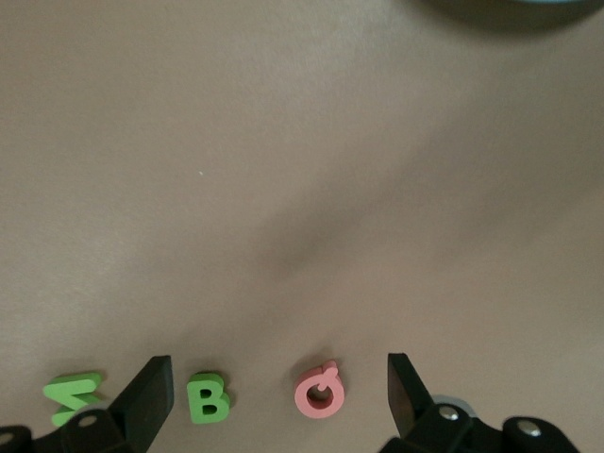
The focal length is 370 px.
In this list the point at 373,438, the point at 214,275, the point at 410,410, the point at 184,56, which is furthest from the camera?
the point at 373,438

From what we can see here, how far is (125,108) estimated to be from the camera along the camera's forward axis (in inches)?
8.06

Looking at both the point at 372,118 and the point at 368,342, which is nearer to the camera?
the point at 372,118

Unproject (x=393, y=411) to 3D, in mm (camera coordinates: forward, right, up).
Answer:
(138, 34, -70)

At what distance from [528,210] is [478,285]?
2.23 inches

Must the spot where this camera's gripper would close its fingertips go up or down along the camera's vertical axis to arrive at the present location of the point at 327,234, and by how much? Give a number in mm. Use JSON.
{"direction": "up", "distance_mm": 56}

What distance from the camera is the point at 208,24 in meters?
0.199

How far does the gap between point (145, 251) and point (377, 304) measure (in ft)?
0.487

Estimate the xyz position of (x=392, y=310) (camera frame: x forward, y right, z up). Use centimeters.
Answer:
(23.9, 5.8, -5.4)

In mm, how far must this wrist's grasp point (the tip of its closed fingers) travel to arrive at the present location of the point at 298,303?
71

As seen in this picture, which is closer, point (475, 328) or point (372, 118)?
point (372, 118)

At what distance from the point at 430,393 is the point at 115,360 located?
214 millimetres

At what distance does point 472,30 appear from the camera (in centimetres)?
20.6

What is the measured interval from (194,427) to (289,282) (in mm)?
121

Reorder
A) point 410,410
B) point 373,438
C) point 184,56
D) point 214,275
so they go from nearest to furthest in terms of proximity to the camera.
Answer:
point 410,410 < point 184,56 < point 214,275 < point 373,438

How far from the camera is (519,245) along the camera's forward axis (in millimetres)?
235

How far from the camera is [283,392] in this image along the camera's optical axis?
0.807 ft

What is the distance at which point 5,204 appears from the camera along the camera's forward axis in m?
0.210

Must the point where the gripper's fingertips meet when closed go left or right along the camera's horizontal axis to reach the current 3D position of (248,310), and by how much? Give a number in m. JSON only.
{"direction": "left", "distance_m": 0.024}

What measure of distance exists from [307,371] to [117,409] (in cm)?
14.8

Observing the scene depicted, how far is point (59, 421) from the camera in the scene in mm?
229

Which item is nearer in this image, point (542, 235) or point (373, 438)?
point (542, 235)

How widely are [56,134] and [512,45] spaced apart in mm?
266

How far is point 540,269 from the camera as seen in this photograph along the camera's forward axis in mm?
240

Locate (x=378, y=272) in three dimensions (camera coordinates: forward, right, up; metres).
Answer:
(0.233, 0.048, -0.028)

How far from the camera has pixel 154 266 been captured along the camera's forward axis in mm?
223

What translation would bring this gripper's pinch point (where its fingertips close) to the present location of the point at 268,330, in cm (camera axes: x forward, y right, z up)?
(7.2, -1.2, -0.7)
